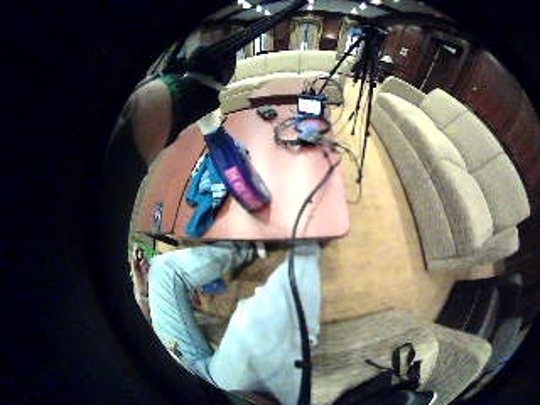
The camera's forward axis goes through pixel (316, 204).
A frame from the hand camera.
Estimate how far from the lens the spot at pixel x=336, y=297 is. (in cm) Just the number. 69.4
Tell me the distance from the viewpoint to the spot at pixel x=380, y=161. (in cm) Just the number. 115.3
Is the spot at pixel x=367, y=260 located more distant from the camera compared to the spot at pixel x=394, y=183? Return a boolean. false
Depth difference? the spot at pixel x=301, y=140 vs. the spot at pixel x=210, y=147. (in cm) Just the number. 27.3
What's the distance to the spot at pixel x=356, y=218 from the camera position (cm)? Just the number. 90.7
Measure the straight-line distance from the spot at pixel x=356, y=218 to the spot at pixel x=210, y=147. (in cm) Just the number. 88.1
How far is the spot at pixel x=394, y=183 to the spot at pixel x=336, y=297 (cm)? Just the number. 98.7
